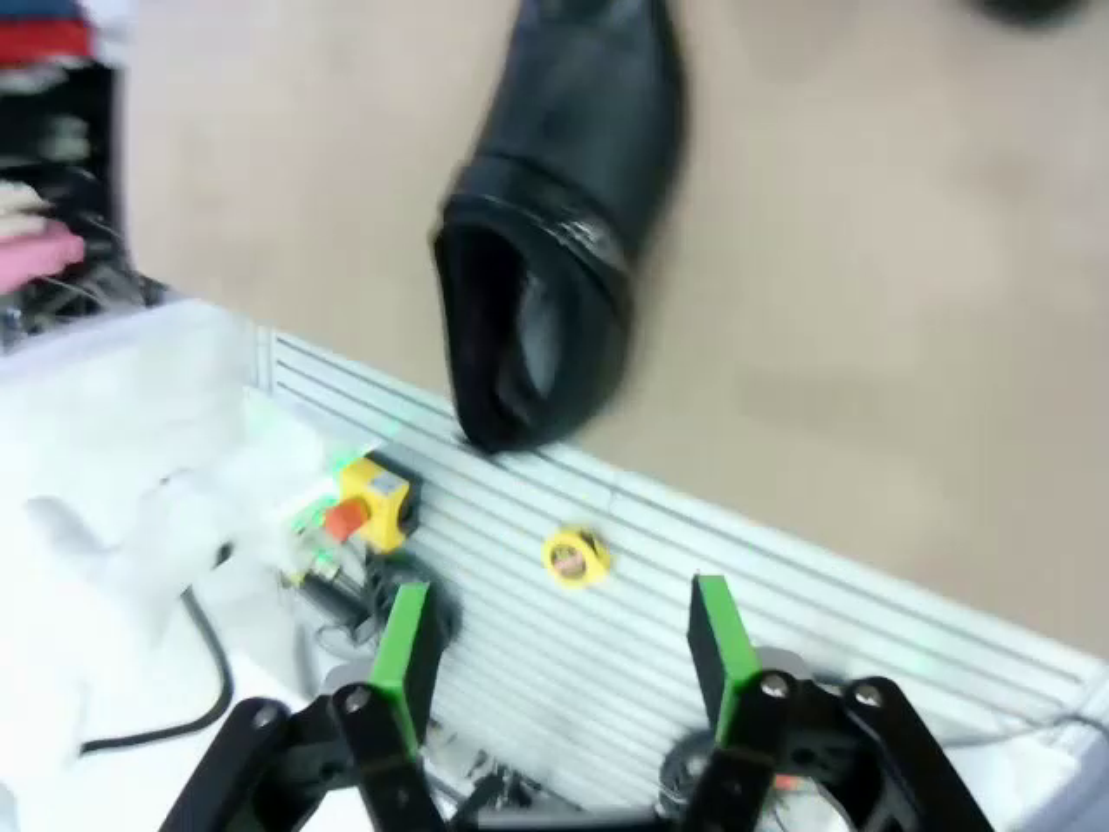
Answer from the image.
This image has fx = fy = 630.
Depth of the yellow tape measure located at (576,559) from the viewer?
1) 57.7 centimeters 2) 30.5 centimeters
1) 57.7 centimeters
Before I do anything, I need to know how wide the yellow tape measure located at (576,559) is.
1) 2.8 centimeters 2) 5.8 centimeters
2) 5.8 centimeters
